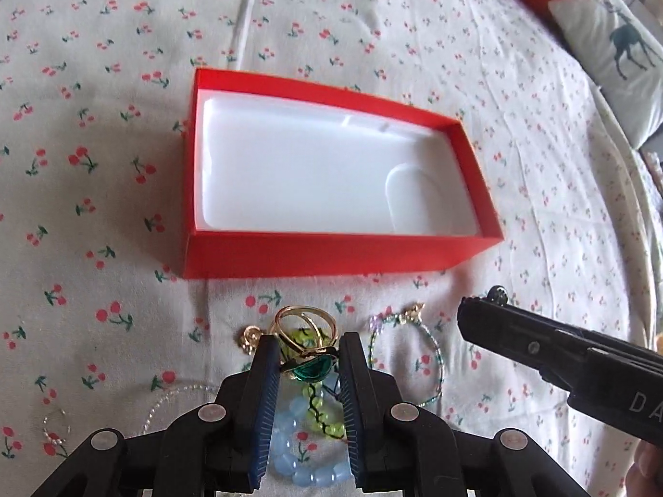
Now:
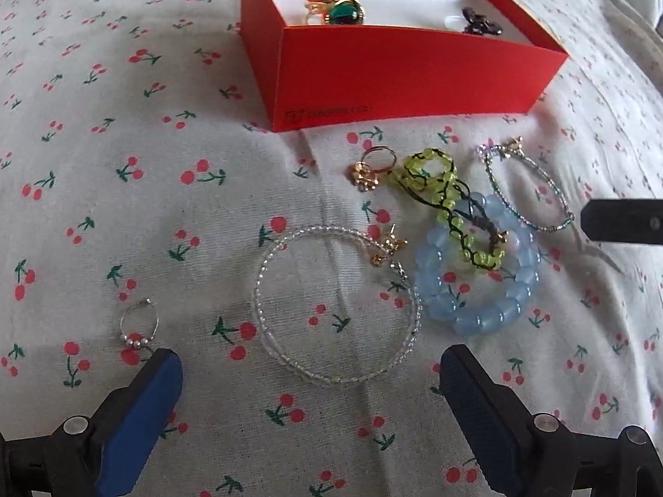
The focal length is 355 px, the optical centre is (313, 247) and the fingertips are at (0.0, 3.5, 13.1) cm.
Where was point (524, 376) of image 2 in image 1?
out of view
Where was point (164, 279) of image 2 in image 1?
[77, 398]
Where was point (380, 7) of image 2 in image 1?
[327, 146]
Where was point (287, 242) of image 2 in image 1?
[173, 394]
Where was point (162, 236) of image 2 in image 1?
[77, 363]
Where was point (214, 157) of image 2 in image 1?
[125, 302]
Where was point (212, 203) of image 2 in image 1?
[118, 347]
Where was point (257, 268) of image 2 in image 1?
[147, 410]
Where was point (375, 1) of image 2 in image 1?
[325, 137]
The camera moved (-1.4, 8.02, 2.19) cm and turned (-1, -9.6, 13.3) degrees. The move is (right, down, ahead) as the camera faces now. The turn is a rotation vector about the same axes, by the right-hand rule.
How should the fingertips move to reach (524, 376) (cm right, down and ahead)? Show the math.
Match in image 1: out of view, so can't triangulate
Depth by eye ≈ 12.1 cm
Right of the camera ≈ 8.7 cm
Down from the camera ≈ 5.3 cm
From the fingertips = (right, down, depth) - fingertips = (8.7, 5.3, 12.1) - (0.0, 3.5, 13.1) = (8.7, 1.8, -1.0) cm
If I closed now, would that point be between the fingertips? no
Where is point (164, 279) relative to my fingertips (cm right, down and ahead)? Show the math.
Match in image 1: (77, 398)
Lens distortion: too large to triangulate
Depth by eye ≈ 12.5 cm
Right of the camera ≈ -5.6 cm
Down from the camera ≈ 1.2 cm
From the fingertips = (right, down, depth) - fingertips = (-5.6, 1.2, 12.5) - (0.0, 3.5, 13.1) = (-5.6, -2.3, -0.6) cm
If I closed now, would that point be between the fingertips? no
